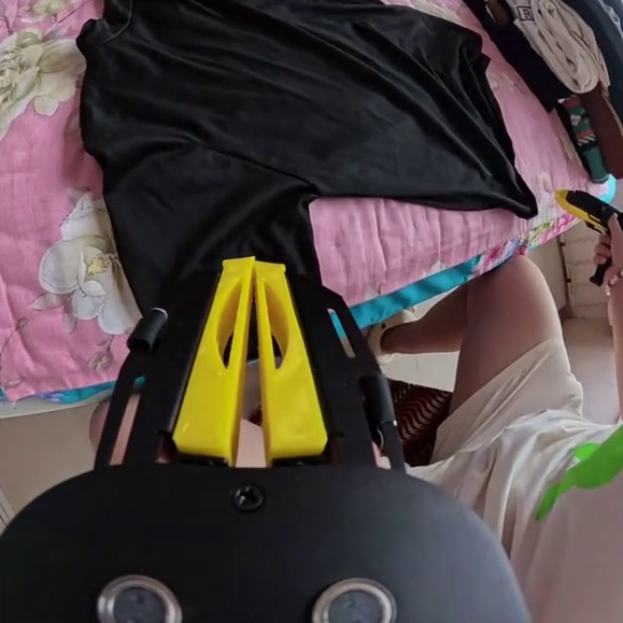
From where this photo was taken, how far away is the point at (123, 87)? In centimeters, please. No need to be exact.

approx. 21 centimeters

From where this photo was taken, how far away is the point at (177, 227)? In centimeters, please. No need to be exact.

approx. 25 centimeters

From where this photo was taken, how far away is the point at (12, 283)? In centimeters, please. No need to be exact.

approx. 19 centimeters

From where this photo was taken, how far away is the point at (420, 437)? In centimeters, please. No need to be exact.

approx. 53 centimeters

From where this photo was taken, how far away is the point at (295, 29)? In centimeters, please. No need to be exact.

approx. 29 centimeters

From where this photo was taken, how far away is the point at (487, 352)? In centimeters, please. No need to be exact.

approx. 50 centimeters

